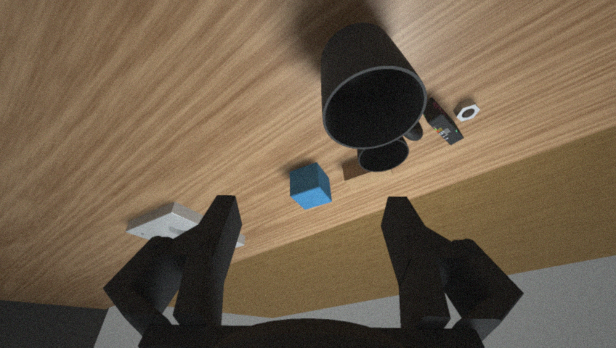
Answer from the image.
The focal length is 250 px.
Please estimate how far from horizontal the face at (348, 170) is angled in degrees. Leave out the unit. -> 90
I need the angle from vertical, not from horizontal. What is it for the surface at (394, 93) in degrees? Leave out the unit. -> 4
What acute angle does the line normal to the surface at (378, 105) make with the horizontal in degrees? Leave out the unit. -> 4
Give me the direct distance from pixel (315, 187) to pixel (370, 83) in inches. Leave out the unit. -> 5.2
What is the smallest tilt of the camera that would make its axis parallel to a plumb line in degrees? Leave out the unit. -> 53
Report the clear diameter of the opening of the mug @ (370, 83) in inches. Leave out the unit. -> 2.7
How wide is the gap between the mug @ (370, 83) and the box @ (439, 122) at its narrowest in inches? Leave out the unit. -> 0.7
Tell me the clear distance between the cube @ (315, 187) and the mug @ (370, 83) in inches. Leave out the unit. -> 4.1
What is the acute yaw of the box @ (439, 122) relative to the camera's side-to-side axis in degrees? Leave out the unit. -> 41
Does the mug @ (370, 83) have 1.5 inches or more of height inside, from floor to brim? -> yes
